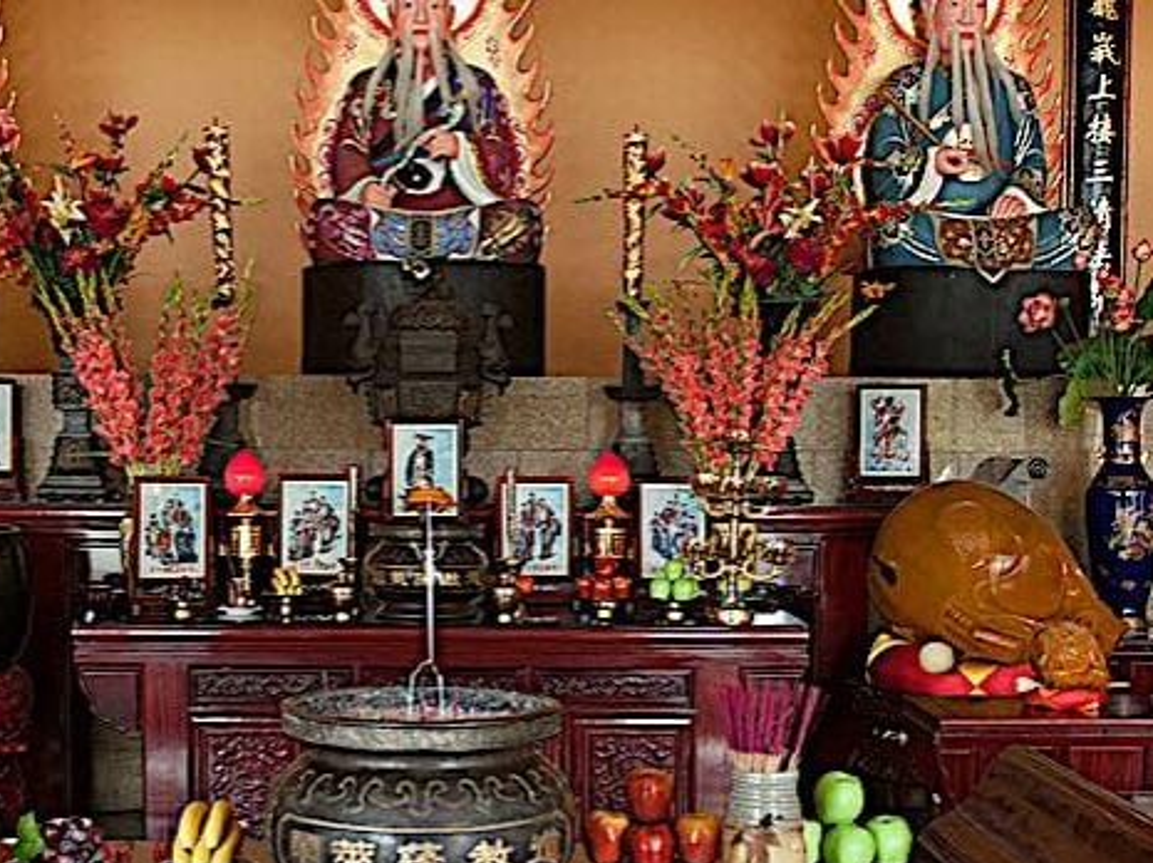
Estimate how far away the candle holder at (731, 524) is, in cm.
496.7
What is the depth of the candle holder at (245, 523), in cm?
501.6
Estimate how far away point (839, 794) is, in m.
2.836
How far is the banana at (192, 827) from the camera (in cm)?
279.5
